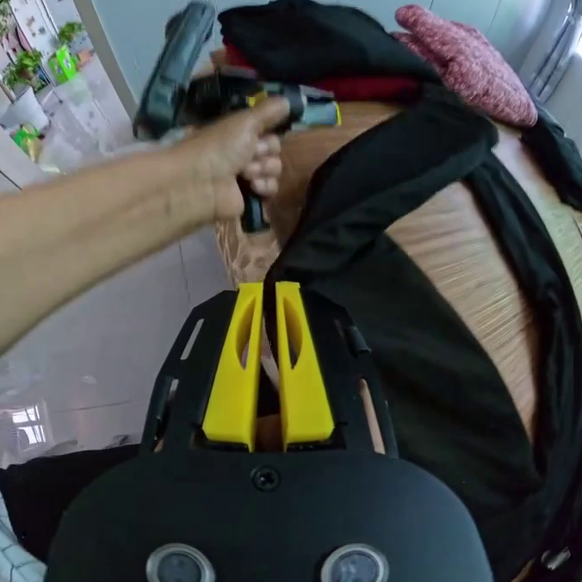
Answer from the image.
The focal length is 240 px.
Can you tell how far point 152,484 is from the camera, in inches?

1.5

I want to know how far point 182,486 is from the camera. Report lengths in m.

0.039

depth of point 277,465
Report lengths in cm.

4.7

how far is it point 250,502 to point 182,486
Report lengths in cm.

1.6

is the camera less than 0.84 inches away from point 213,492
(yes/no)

no

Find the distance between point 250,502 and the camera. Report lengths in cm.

3.9

